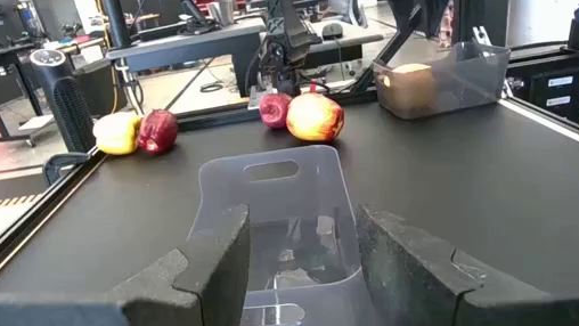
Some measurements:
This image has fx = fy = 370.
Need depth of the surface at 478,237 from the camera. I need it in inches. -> about 14.0 inches
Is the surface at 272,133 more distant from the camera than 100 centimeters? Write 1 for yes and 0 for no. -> 0
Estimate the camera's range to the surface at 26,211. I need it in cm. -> about 49.5 centimeters
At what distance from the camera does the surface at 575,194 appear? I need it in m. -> about 0.395 meters
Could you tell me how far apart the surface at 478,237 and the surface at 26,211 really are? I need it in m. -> about 0.561 meters
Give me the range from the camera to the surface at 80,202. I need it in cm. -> about 52.7 centimeters
